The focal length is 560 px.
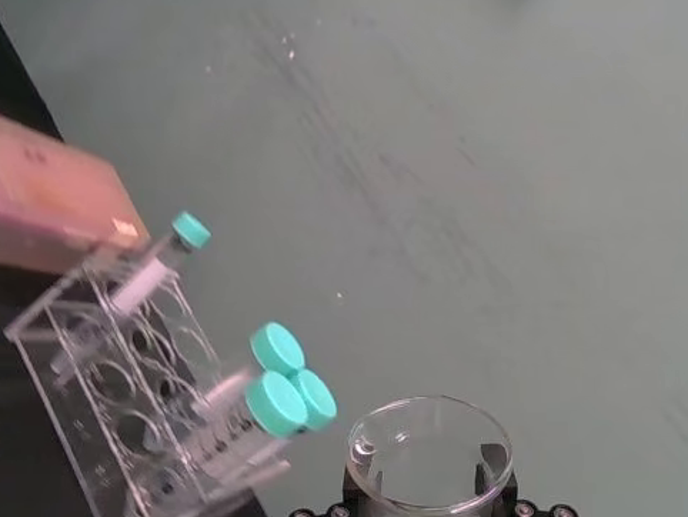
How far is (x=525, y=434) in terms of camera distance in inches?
24.25

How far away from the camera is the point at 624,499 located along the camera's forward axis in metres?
0.570

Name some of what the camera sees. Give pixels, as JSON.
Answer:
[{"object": "beaker", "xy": [430, 456]}]

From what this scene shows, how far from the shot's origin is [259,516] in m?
0.403

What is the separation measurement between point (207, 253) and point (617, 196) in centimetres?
54.2

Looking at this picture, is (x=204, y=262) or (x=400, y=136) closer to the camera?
(x=400, y=136)

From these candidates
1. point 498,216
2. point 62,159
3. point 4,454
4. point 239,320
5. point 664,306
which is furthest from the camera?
point 239,320

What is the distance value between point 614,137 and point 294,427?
52.3 cm

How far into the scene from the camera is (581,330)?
1.993 feet

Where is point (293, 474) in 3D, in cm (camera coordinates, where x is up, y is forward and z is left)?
(-27.6, 71.7, 6.4)

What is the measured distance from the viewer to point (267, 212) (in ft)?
2.571

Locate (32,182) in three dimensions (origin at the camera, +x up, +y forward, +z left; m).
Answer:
(0.048, 0.369, 0.197)

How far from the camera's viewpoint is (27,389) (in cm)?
33.0

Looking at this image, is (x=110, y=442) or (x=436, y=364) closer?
(x=110, y=442)

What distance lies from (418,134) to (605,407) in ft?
1.286

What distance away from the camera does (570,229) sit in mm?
626

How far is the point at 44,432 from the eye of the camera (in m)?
0.321

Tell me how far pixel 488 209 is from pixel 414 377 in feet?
0.727
